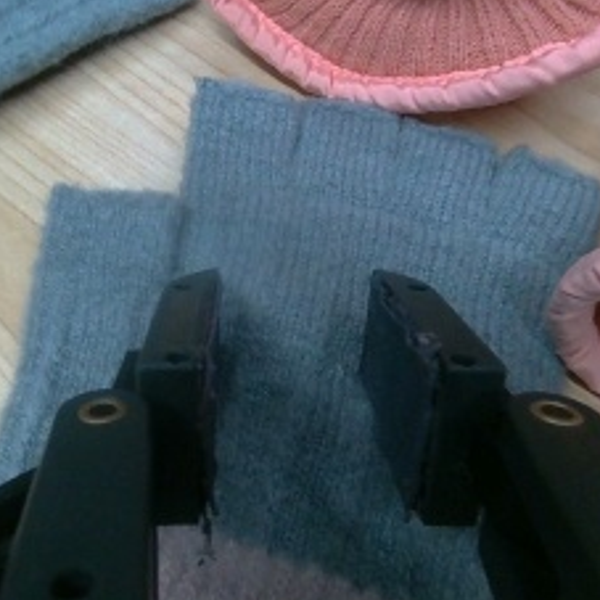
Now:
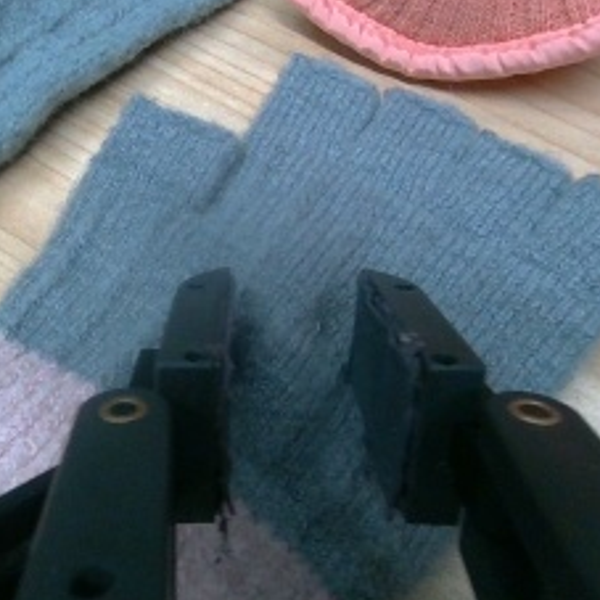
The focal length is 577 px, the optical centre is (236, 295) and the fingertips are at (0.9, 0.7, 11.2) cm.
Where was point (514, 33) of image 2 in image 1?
[433, 68]
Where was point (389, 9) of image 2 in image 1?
[314, 32]
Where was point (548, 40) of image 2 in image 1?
[462, 80]
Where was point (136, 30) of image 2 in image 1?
[61, 34]
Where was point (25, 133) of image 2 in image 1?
out of view
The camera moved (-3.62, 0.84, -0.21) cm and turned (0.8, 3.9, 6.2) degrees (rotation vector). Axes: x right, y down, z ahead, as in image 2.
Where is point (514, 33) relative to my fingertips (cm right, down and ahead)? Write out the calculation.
In image 1: (433, 68)
Lens distortion: small
With the camera's turn undone = (433, 68) rotated by (-0.8, -3.9, -6.2) degrees = (365, 64)
Disparity in x = 365 - 514 = -149 px
Pixels from centre = 365 - 236 = 129 px
Depth = (focal length × move right - pixels from centre × move ahead) / disparity = (577 × (-3.62) - 129 × (-0.21)) / (-149) = (-2088.74 - (-27.09)) / (-149) = -2061.65 / (-149) = 13.8 cm
Right of the camera = (x - centre x) × depth / focal length = (514 - 236) × 13.8 / 577 = 6.6 cm
Down from the camera = (y - centre y) × depth / focal length = (33 - 295) × 13.8 / 577 = -6.3 cm
From the fingertips = (right, down, depth) - fingertips = (6.6, -6.3, 13.8) - (0.9, 0.7, 11.2) = (5.7, -7.0, 2.6) cm
Between the fingers? no
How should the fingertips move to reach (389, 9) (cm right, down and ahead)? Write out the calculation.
In image 1: (314, 32)
Lens distortion: small
With the camera's turn undone = (314, 32) rotated by (-0.8, -3.9, -6.2) degrees = (246, 38)
Disparity in x = 246 - 389 = -143 px
Pixels from centre = 246 - 236 = 10 px
Depth = (focal length × move right - pixels from centre × move ahead) / disparity = (577 × (-3.62) - 10 × (-0.21)) / (-143) = (-2088.74 - (-2.1)) / (-143) = -2086.64 / (-143) = 14.6 cm
Right of the camera = (x - centre x) × depth / focal length = (389 - 236) × 14.6 / 577 = 3.9 cm
Down from the camera = (y - centre y) × depth / focal length = (9 - 295) × 14.6 / 577 = -7.2 cm
From the fingertips = (right, down, depth) - fingertips = (3.9, -7.2, 14.6) - (0.9, 0.7, 11.2) = (3.0, -7.9, 3.4) cm
Between the fingers? no
